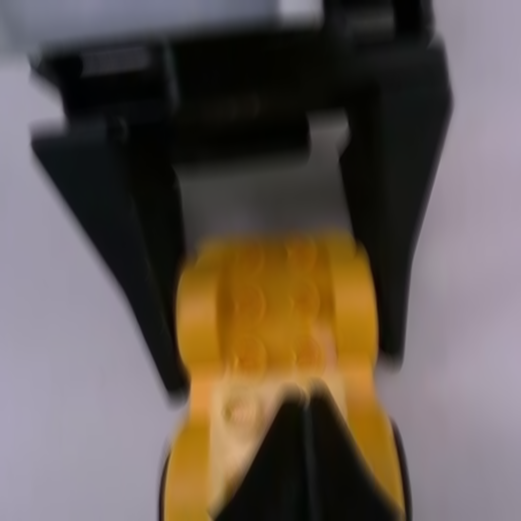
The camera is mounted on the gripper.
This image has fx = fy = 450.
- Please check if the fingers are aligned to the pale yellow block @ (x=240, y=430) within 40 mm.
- yes
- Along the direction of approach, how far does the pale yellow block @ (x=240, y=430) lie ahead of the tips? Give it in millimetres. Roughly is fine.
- 6 mm
